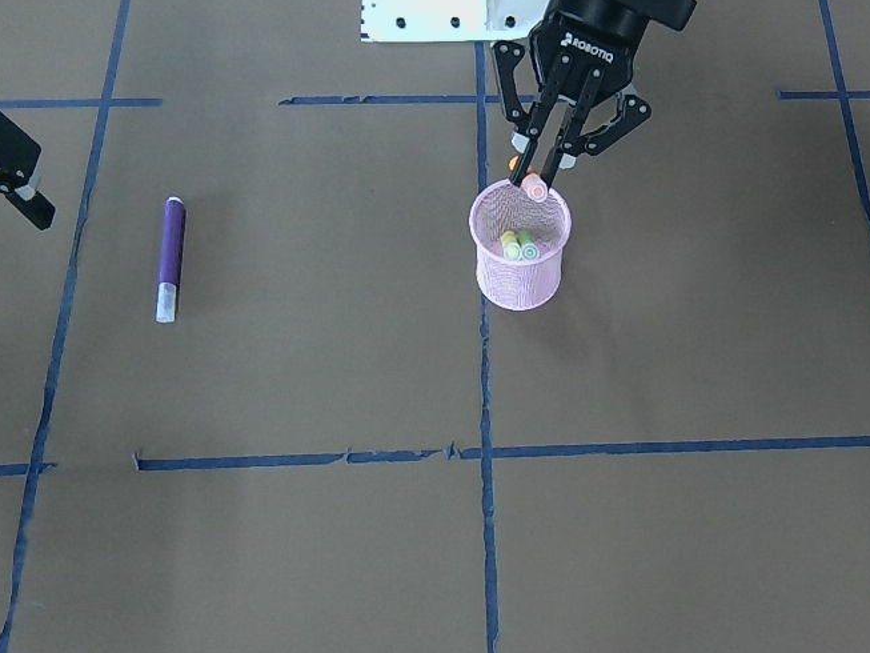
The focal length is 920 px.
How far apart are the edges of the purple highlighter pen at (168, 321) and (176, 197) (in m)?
0.129
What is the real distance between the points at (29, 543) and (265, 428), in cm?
21.4
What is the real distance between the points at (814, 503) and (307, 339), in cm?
49.4
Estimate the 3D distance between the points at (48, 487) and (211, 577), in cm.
17.1
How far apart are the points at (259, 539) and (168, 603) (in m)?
0.087
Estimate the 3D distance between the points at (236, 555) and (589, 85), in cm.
48.8
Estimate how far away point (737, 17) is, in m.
1.062
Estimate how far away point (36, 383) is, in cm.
84.5
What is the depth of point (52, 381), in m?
0.844
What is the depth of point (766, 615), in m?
0.786
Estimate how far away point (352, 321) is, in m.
0.882
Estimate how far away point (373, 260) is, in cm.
91.3
